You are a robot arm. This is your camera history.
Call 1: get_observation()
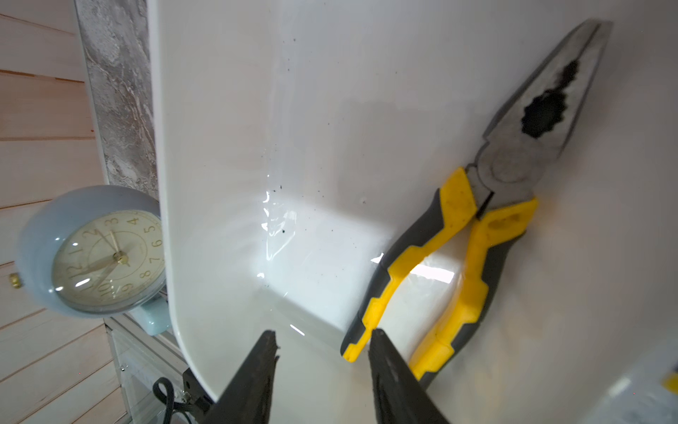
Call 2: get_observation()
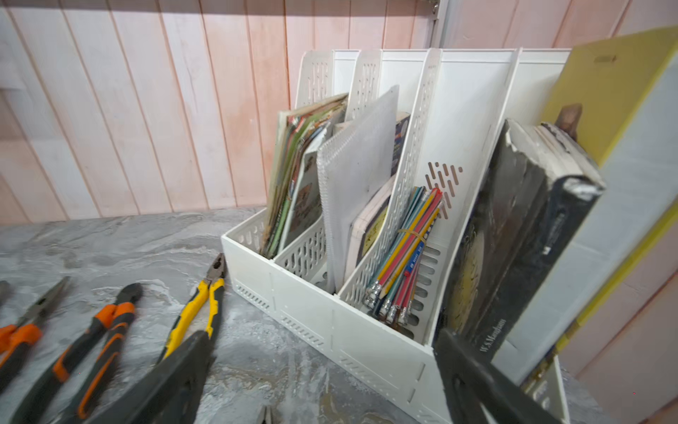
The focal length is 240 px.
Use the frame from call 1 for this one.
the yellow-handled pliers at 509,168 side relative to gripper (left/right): right
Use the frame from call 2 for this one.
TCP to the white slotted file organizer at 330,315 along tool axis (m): 0.100
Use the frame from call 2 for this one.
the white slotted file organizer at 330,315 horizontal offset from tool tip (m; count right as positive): +0.002
